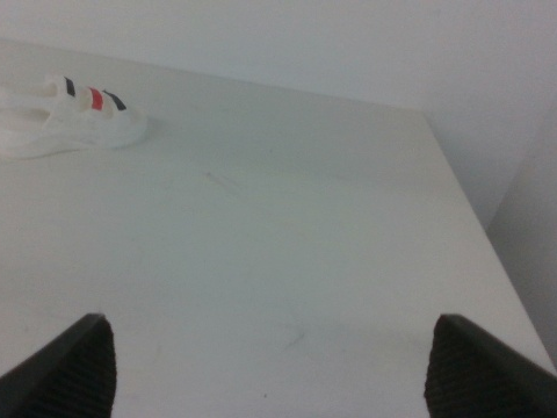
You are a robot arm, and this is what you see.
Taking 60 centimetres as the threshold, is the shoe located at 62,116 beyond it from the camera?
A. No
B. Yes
A.
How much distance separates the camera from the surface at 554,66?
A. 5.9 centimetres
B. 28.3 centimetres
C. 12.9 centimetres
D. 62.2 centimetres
D.
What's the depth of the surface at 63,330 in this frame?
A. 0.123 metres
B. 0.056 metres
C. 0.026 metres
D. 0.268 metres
D.
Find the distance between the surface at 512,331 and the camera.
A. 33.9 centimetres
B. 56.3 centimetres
A.
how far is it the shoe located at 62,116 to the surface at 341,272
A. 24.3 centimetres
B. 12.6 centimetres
A.
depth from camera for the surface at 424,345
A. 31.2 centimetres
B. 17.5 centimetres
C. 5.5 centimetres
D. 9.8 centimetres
A.
